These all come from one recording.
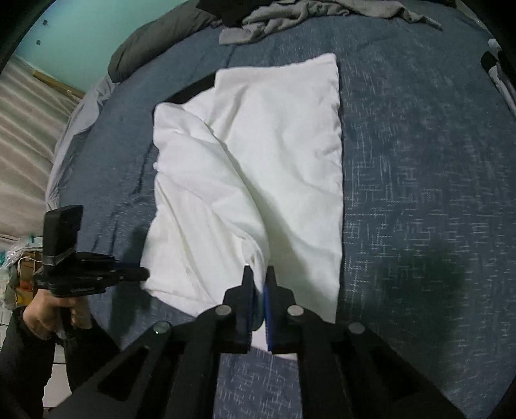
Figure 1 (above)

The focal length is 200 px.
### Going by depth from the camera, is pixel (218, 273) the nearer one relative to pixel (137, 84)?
yes

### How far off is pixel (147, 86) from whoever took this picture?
52 cm

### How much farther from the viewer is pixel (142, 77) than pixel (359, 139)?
44 cm

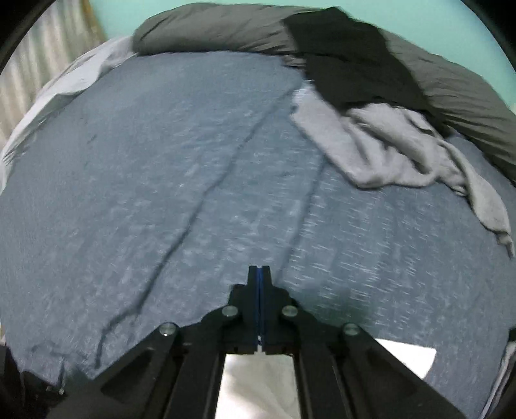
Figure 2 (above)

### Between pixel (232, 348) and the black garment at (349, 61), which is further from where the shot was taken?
the black garment at (349, 61)

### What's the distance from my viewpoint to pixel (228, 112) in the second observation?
30 cm

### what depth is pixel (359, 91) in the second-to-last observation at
18 cm

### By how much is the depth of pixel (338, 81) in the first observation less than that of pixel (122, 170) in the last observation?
5 cm

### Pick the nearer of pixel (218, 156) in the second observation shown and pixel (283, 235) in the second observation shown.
pixel (283, 235) in the second observation shown

